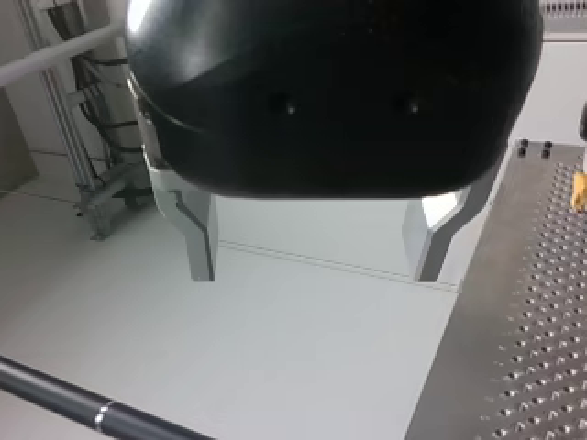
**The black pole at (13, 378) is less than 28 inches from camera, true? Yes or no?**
yes

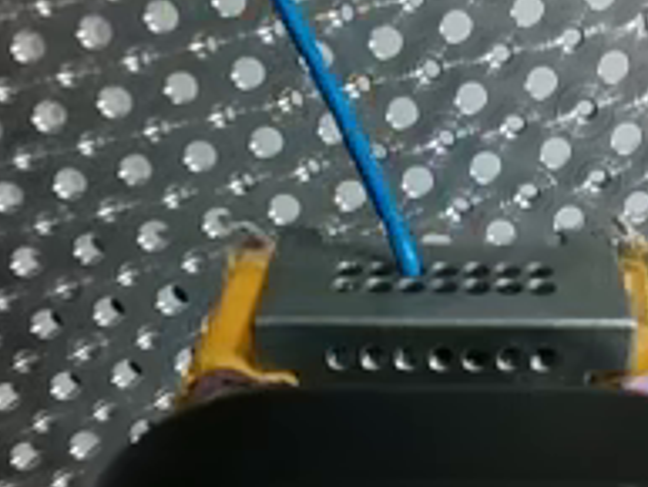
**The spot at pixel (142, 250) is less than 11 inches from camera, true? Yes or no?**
no

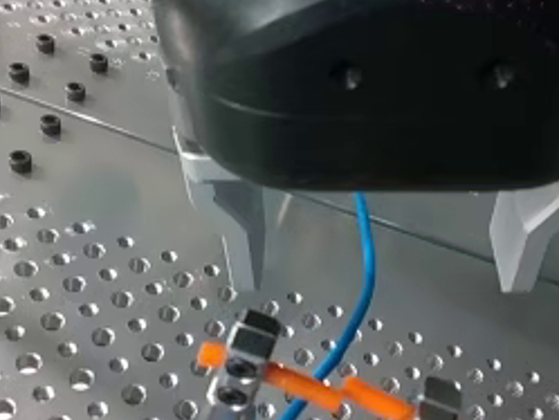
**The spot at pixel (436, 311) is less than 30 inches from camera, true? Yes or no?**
yes

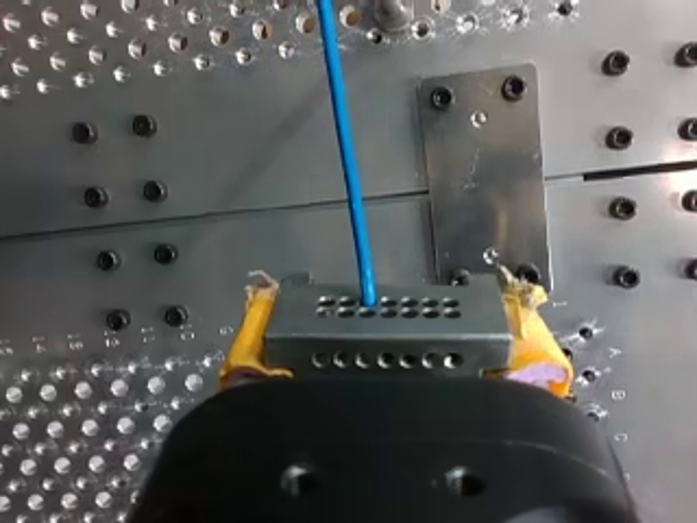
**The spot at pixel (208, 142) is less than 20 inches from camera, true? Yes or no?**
yes

